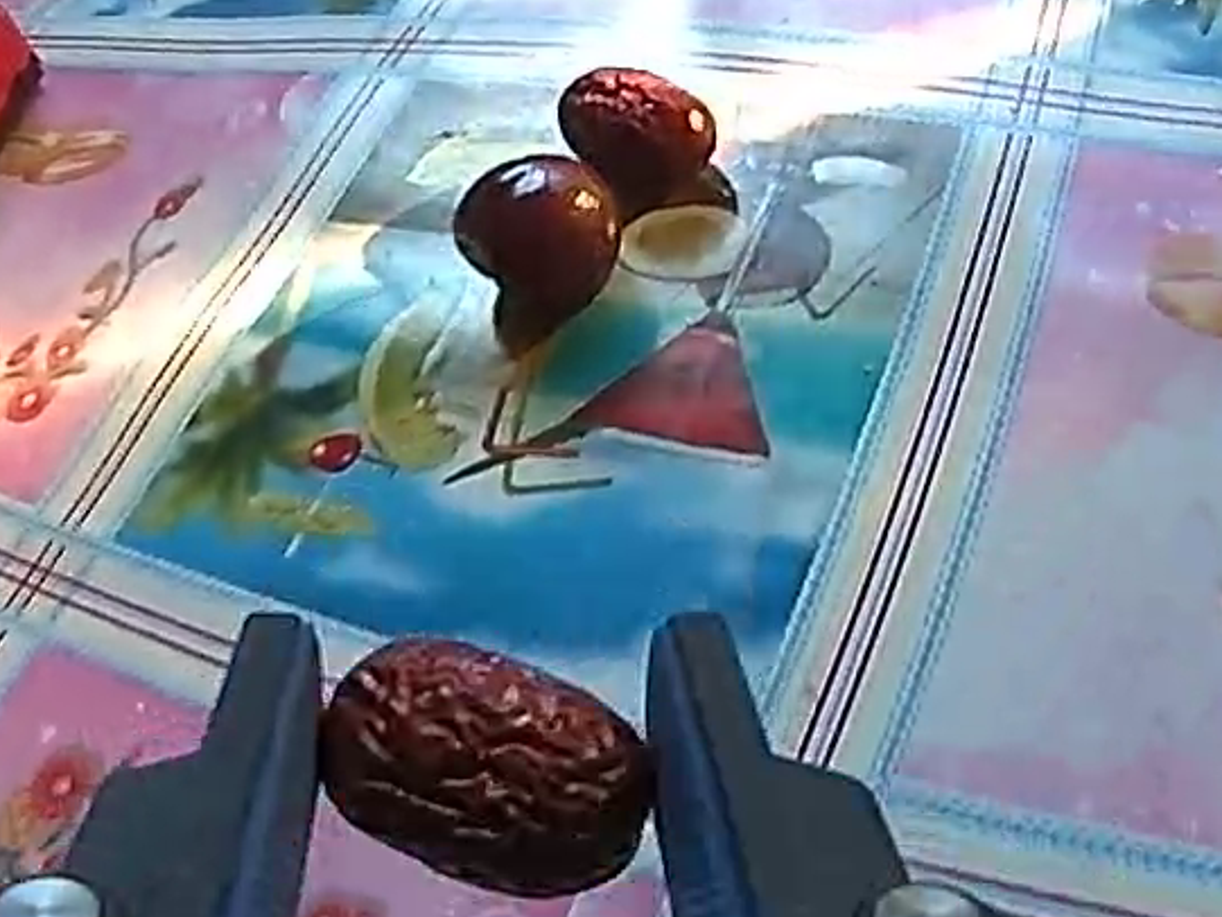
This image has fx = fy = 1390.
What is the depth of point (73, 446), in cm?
26.1
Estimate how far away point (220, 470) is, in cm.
24.5
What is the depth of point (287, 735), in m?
0.101
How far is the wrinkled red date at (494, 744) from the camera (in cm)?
11.9
